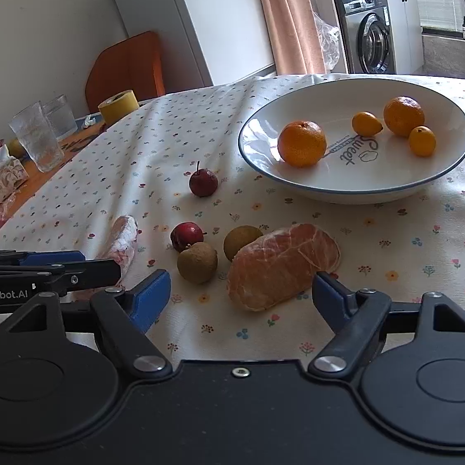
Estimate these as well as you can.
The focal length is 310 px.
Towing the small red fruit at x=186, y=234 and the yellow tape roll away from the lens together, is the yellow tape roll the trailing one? No
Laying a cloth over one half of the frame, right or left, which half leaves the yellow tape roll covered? Left
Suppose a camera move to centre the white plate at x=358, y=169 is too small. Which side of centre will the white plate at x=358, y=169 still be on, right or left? Right
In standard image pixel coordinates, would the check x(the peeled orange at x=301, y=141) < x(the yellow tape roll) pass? No
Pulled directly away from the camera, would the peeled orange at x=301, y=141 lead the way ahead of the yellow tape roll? No
